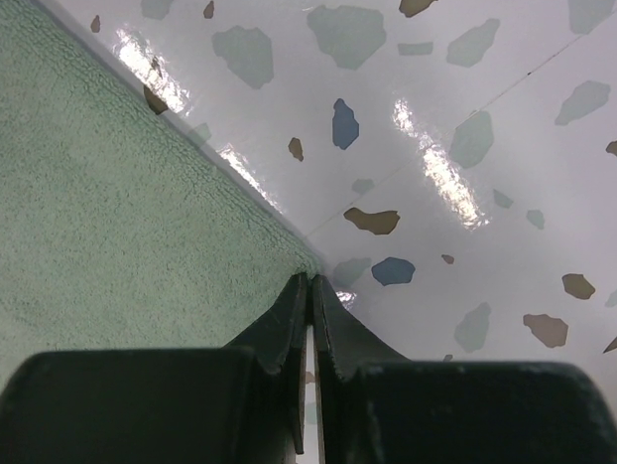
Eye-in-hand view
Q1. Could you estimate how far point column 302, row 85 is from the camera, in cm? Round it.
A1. The camera is 13 centimeters from point column 302, row 85.

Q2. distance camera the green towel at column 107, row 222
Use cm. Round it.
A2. The green towel at column 107, row 222 sits about 15 centimeters away.

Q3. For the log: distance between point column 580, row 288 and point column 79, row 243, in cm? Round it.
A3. approx 19 centimeters

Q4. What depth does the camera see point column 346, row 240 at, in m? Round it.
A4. Around 0.15 meters.

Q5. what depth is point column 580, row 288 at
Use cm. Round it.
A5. Somewhere near 14 centimeters.

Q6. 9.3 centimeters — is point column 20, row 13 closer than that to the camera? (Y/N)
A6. N

